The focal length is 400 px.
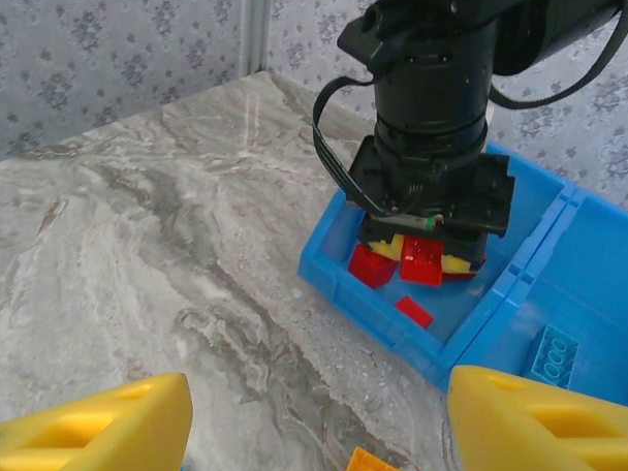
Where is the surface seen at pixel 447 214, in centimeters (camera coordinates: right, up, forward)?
(7.8, 1.2, 23.5)

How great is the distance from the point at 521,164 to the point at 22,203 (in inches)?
20.40

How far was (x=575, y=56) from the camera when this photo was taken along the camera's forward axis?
1.547ft

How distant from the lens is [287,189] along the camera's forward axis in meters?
0.499

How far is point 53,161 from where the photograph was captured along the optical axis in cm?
46.5

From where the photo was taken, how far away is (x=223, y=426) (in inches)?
11.62

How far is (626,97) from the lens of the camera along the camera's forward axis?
462 millimetres

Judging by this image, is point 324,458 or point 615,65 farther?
point 615,65

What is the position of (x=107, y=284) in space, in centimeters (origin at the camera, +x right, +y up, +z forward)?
(-18.7, -4.4, 36.3)

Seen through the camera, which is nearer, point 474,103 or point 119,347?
point 474,103

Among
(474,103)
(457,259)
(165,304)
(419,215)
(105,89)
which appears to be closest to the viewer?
(474,103)

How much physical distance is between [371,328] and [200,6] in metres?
0.561

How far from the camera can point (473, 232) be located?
0.244 m

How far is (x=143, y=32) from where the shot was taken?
22.33 inches

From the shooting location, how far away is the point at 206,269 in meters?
0.393

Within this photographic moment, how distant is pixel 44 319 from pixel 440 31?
0.355 metres

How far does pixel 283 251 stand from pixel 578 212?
0.299 m

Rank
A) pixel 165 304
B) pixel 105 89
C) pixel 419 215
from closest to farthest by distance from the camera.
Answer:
pixel 419 215
pixel 165 304
pixel 105 89

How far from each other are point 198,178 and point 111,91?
226mm

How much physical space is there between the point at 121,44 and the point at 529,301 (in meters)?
0.610

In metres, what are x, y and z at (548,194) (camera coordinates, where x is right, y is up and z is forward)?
(0.239, 0.042, 0.407)

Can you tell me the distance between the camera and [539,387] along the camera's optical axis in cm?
7.7

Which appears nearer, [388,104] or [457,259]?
[388,104]
